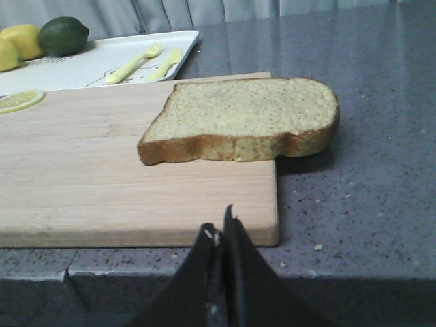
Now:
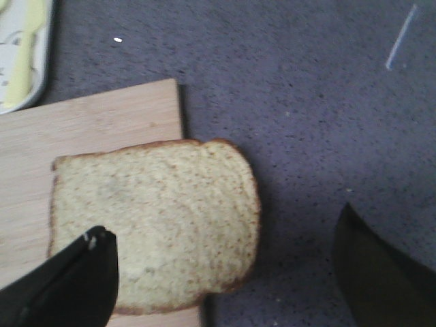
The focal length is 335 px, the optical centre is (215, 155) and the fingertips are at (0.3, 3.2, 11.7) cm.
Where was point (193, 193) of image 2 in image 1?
[281, 96]
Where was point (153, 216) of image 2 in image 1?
[245, 103]
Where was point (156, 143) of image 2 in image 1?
[254, 78]
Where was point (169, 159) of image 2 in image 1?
[263, 84]
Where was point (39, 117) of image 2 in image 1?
[166, 84]
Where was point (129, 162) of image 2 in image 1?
[231, 85]
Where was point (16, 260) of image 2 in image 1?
[127, 134]
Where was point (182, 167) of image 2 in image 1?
[272, 86]
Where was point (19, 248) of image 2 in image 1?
[131, 129]
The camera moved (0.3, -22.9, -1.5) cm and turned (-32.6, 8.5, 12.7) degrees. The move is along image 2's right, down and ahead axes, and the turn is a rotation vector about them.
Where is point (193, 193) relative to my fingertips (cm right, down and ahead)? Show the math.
Match in image 1: (281, 96)
Lens distortion: small
With the camera's turn undone = (281, 96) rotated by (32.6, -8.5, -12.7) degrees = (198, -161)
Shift in y = -161 - 193 = -354 px
Pixels from centre = -161 - 155 = -316 px
Depth = (focal length * move down - pixels from centre * move ahead) / shift = (335 * (-22.9) - (-316) * (-1.5)) / (-354) = (-7671.5 - 474) / (-354) = -8145.5 / (-354) = 23.0 cm
Right of the camera = (x - centre x) * depth / focal length = (193 - 215) * 23.0 / 335 = -1.5 cm
Down from the camera = (y - centre y) * depth / focal length = (193 - 155) * 23.0 / 335 = 2.6 cm
From the fingertips = (right, down, depth) - fingertips = (-1.5, 2.6, 23.0) - (0.3, 3.2, 11.7) = (-1.8, -0.6, 11.3) cm
Would the fingertips close on that exact spot? no
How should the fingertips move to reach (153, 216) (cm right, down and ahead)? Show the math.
Match in image 1: (245, 103)
Lens distortion: small
With the camera's turn undone = (245, 103) rotated by (32.6, -8.5, -12.7) degrees = (153, -141)
Shift in y = -141 - 216 = -357 px
Pixels from centre = -141 - 155 = -296 px
Depth = (focal length * move down - pixels from centre * move ahead) / shift = (335 * (-22.9) - (-296) * (-1.5)) / (-357) = (-7671.5 - 444) / (-357) = -8115.5 / (-357) = 22.7 cm
Right of the camera = (x - centre x) * depth / focal length = (153 - 215) * 22.7 / 335 = -4.2 cm
Down from the camera = (y - centre y) * depth / focal length = (216 - 155) * 22.7 / 335 = 4.1 cm
From the fingertips = (right, down, depth) - fingertips = (-4.2, 4.1, 22.7) - (0.3, 3.2, 11.7) = (-4.5, 0.9, 11.0) cm
Would the fingertips close on that exact spot? no
